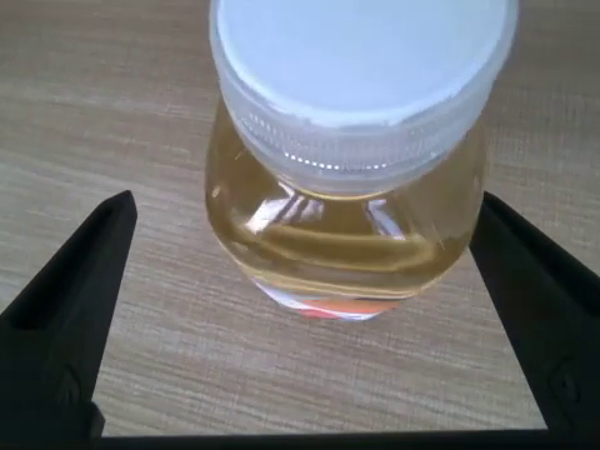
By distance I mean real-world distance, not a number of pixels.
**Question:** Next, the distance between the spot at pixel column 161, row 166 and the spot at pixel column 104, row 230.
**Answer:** approx. 162 millimetres

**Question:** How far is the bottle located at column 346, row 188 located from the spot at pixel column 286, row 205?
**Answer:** approx. 13 millimetres

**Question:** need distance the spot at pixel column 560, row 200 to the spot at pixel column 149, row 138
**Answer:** approx. 240 millimetres

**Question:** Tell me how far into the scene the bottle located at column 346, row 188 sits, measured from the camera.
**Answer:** approx. 67 millimetres

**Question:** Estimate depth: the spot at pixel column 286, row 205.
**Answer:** approx. 75 millimetres

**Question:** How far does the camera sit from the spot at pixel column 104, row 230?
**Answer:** approx. 95 millimetres

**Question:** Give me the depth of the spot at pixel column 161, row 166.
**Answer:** approx. 248 millimetres

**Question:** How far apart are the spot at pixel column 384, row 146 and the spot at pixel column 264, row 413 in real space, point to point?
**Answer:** approx. 182 millimetres

